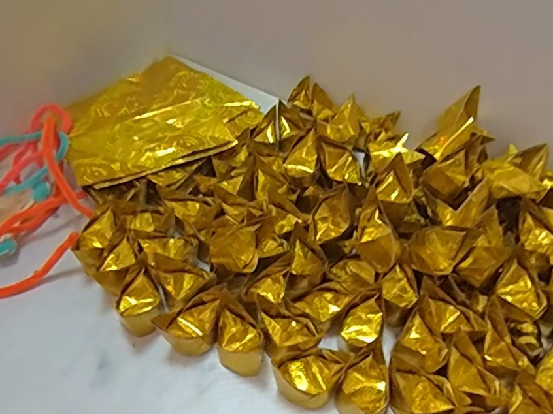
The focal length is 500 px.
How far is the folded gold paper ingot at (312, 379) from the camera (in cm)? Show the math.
Opposite edges: (271, 361), (350, 361)
Actual size ≈ 5.7 cm
Size in the image = 350 - 271 = 79 px
Depth = focal length × actual size / size in the image = 500 × 5.7 / 79 = 36.1 cm
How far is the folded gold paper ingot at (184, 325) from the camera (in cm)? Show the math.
Opposite edges: (156, 327), (225, 290)
Actual size ≈ 6.0 cm
Size in the image = √((225 - 156)² + (327 - 290)²) = 78 px
Depth = focal length × actual size / size in the image = 500 × 6.0 / 78 = 38.5 cm
